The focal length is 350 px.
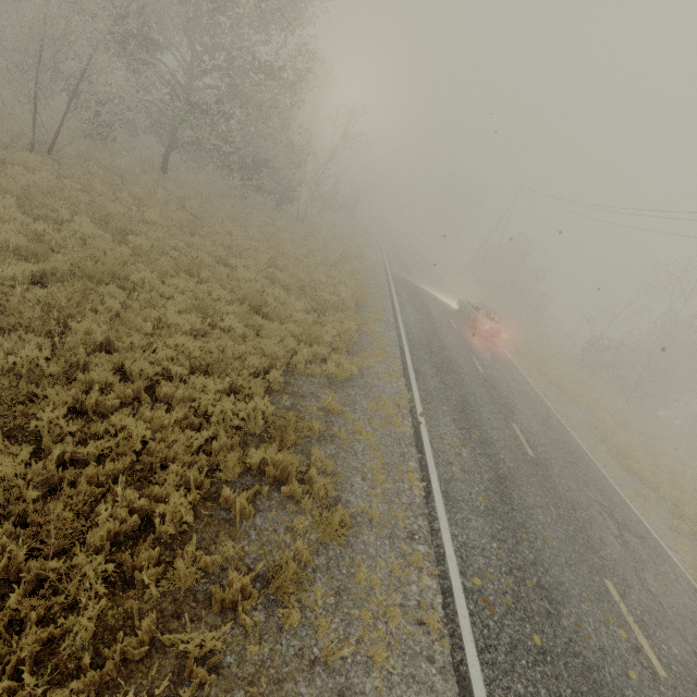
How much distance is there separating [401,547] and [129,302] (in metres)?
7.65

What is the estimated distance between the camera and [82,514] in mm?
4285

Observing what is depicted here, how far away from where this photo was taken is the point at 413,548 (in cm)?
580

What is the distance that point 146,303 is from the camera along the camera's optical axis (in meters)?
8.05

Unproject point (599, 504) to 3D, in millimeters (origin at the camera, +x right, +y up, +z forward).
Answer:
(6787, -4225, 9422)

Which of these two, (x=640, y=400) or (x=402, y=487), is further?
(x=640, y=400)

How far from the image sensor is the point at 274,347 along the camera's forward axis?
27.6ft

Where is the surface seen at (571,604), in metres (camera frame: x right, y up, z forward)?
(3.79, -4.37, 5.94)

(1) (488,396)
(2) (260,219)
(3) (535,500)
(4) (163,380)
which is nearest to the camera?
(4) (163,380)

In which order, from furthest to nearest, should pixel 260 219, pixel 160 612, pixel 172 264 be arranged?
pixel 260 219, pixel 172 264, pixel 160 612

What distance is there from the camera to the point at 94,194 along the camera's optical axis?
11.7m

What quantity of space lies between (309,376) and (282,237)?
496 inches

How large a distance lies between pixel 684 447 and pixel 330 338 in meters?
23.9

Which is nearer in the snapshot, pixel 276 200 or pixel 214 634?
pixel 214 634

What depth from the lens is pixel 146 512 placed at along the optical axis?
4500 mm

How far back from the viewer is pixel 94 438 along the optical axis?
5.18 meters

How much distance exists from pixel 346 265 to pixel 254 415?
1402 cm

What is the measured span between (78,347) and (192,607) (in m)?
4.76

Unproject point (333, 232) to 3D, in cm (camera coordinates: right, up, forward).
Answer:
(-118, 927, 2786)

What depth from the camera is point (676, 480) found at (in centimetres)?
1345

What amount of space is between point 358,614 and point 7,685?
136 inches

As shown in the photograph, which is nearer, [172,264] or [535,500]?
[535,500]

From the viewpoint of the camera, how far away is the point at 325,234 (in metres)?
25.1
